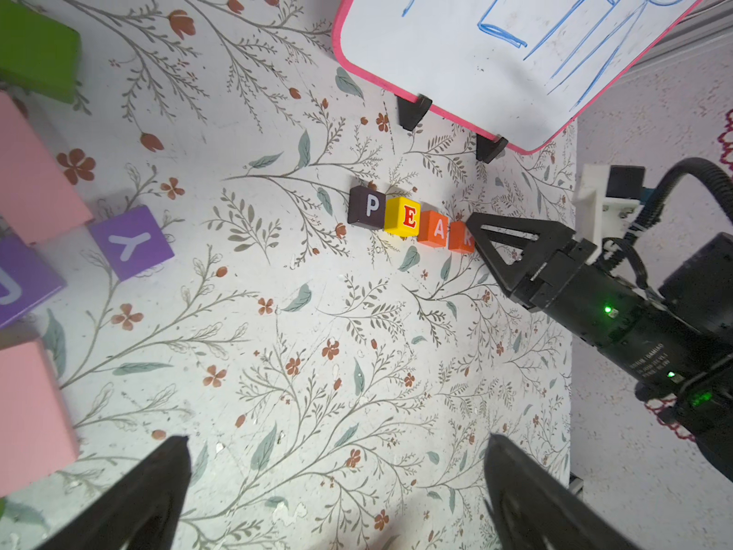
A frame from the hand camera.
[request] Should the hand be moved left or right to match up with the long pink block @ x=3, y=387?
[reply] Left, I think.
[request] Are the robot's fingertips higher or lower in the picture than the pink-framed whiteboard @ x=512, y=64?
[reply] The robot's fingertips are lower in the picture.
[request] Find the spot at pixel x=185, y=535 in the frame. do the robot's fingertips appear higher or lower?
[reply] The robot's fingertips are higher in the frame.
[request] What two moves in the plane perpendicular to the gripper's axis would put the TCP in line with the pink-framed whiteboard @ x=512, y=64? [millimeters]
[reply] Shift 157 mm right and 122 mm up.
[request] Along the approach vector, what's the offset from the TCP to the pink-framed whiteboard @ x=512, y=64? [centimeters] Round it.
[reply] Estimated 28 cm.
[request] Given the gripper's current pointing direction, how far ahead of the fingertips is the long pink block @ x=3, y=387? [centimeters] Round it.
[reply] 4 cm forward.
